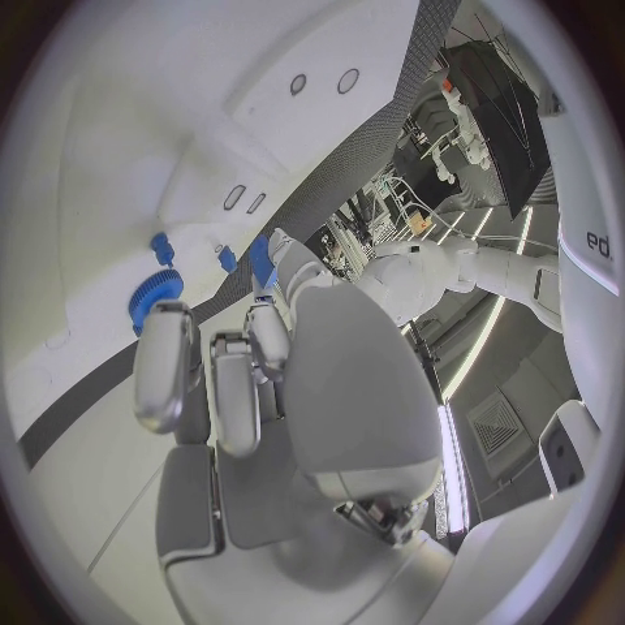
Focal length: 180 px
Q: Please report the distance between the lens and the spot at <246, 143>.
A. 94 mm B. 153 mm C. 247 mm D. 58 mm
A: A.
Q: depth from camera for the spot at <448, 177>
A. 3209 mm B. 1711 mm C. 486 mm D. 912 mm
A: B.
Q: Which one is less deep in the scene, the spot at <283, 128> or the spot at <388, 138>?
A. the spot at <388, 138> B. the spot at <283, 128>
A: B.
